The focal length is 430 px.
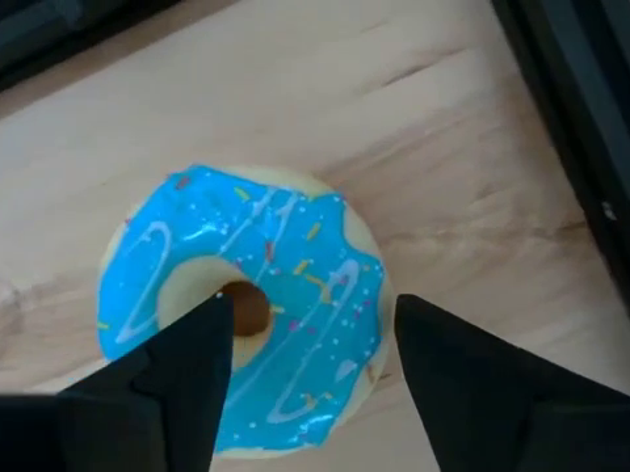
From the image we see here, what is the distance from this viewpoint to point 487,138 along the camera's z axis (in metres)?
0.142

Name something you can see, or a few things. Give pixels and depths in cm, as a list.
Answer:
- blue-iced donut (243, 302): 11.6 cm
- frame rail (591, 144): 12.6 cm

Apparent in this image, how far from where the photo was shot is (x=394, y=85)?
141 mm

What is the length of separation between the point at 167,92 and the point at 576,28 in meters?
0.121

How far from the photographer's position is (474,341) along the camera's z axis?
3.13 inches

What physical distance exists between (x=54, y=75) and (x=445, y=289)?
149mm

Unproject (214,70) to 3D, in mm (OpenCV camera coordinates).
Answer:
(-33, -55, 140)

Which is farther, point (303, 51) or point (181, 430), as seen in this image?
point (303, 51)

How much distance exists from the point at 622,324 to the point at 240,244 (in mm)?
123

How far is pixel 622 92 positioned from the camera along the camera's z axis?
121mm

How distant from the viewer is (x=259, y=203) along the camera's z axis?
110 mm

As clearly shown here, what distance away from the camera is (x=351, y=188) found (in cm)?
14.2

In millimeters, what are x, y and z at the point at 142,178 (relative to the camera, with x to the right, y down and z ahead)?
(-58, -19, 140)

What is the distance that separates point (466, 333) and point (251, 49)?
110 millimetres

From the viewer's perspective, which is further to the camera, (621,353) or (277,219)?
(621,353)

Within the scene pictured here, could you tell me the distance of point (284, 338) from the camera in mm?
111

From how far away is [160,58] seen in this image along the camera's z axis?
13.9 centimetres

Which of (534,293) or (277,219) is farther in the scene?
(534,293)
